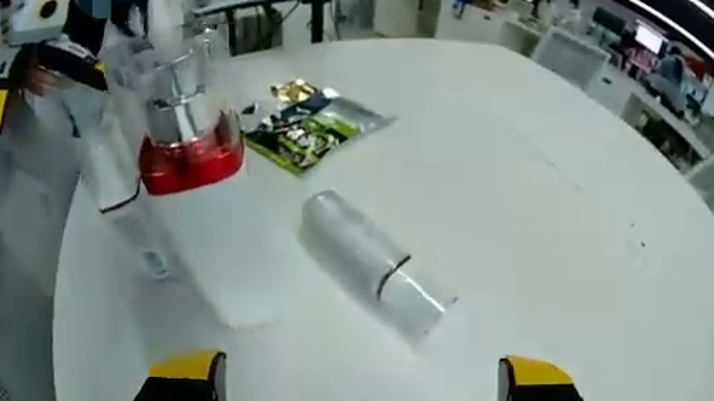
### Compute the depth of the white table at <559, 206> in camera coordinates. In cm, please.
Its depth is about 27.5 centimetres.

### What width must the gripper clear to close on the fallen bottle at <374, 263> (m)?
0.047 metres or so.

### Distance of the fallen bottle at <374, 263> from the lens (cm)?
The camera is 18.5 centimetres from the fallen bottle at <374, 263>.

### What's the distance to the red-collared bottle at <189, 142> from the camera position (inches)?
Around 3.2 inches.

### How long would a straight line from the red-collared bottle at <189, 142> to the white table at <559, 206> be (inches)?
Best guess: 13.4 inches.

